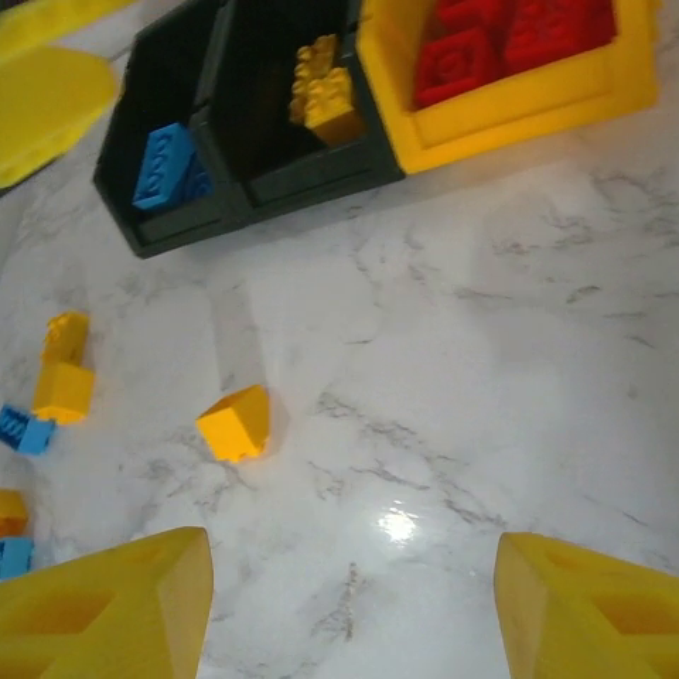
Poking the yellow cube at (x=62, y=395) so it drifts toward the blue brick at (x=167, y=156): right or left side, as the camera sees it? Left.
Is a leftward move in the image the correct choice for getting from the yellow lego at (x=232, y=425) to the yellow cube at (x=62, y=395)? Yes.
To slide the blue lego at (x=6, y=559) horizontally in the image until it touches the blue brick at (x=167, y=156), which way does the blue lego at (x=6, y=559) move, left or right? Right.
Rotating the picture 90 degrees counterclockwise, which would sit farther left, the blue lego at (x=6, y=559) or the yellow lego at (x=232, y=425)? The yellow lego.
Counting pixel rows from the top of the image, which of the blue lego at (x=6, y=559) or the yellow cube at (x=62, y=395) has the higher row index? The blue lego.
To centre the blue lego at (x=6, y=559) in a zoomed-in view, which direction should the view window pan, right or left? Left.
